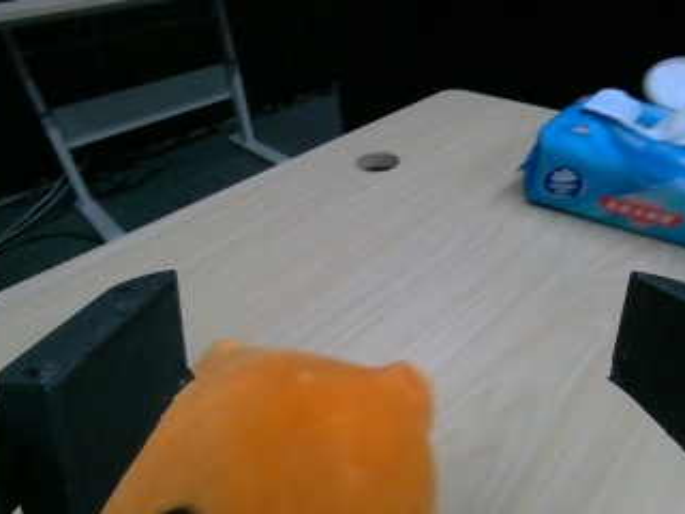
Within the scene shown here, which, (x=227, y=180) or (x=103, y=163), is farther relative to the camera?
(x=103, y=163)

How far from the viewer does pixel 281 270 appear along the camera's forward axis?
1.244 feet

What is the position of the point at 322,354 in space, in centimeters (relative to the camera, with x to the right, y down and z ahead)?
(-1.3, 6.4, 30.6)

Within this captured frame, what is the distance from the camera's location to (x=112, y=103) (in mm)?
1867

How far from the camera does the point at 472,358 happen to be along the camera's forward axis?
0.291 m

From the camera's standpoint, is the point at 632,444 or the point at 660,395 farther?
the point at 632,444

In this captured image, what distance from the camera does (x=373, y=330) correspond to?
1.042 feet

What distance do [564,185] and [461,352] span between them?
189mm

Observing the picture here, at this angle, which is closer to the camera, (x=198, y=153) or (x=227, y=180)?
(x=227, y=180)

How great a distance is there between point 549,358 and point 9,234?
2132mm

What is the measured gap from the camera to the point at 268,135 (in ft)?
7.852

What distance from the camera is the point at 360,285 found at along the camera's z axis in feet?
1.169

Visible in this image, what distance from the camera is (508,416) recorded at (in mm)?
257

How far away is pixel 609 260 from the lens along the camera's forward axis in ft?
1.158

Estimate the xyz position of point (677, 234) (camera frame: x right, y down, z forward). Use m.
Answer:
(0.260, -0.018, 0.350)

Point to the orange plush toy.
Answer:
[279, 450]

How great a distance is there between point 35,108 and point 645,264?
1952mm

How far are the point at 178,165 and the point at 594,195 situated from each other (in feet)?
6.951
